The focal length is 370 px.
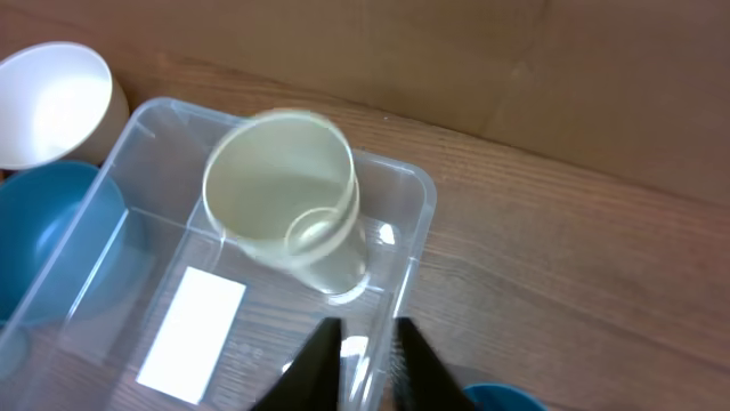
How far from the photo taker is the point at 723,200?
398 mm

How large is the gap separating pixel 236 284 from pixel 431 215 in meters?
0.24

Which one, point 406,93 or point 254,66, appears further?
point 254,66

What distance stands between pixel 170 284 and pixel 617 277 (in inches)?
19.06

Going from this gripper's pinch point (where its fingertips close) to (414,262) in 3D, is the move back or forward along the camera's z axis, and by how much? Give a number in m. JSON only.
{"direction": "forward", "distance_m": 0.178}

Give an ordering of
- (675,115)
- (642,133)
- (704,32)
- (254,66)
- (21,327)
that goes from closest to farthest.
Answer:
1. (704,32)
2. (21,327)
3. (675,115)
4. (642,133)
5. (254,66)

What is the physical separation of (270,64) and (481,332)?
15.65 inches

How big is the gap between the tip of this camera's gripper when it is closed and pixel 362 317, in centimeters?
30.6

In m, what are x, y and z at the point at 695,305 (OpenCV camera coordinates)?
(0.342, 0.104, 0.377)

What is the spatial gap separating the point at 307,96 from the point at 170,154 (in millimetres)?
191

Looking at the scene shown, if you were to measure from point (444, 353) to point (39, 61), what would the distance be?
598 millimetres

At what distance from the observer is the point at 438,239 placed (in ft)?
1.36

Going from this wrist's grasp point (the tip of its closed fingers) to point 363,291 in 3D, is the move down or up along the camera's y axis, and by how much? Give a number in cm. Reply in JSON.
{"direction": "down", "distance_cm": 5.9}

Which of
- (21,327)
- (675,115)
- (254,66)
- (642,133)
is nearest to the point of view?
(21,327)

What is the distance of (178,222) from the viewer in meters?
0.43

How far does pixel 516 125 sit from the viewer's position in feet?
1.33

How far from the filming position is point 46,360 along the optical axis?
0.31 meters

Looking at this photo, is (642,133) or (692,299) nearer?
(642,133)

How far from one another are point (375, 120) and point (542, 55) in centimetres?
21.0

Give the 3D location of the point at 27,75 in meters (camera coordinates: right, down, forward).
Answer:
(-0.423, -0.162, 0.465)

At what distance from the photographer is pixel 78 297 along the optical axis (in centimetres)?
32.1

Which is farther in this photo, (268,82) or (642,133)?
(268,82)

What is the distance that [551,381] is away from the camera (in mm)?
360

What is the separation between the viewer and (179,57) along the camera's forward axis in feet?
1.72

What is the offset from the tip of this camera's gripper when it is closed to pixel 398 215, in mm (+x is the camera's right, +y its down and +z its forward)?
(38, -23, 289)

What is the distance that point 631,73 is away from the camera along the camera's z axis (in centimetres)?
29.4

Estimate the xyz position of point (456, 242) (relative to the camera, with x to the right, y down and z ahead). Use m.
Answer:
(0.105, 0.043, 0.411)
